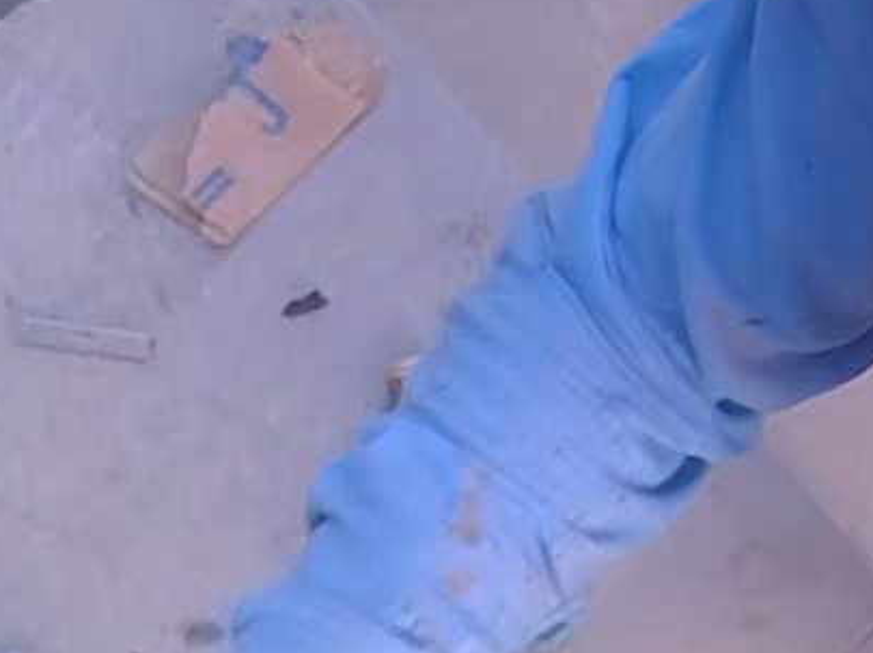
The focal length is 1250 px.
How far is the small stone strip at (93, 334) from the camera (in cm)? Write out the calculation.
Edges: (13, 327), (154, 350)
True size: about 8.2 cm
Size in the image = sqrt((154 - 13)^2 + (350 - 327)^2) = 143 px
Distance = focal length * true size / size in the image = 1250 * 8.2 / 143 = 71.7 cm
